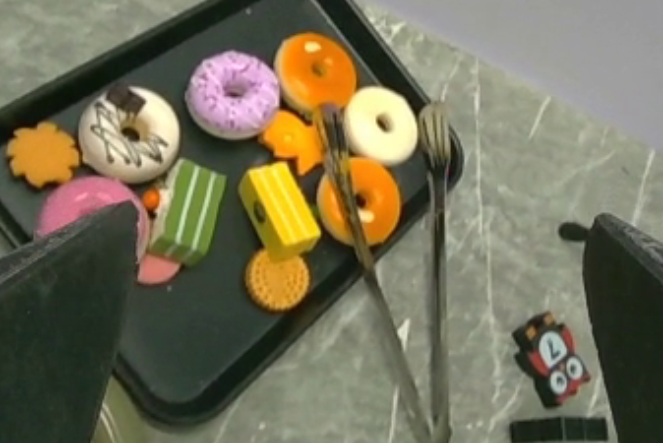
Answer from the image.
1. In a mirrored copy of this image, which would be further right, the white donut @ (126, 146) or the pink donut @ (231, 93)?
the white donut
2. If a cursor that belongs on the white donut @ (126, 146) sat on the pink donut @ (231, 93) instead, which way would it be off, left or right?
right
3. Turn this picture through a full turn: is the black tray @ (197, 339) then on the left or right of it?
left
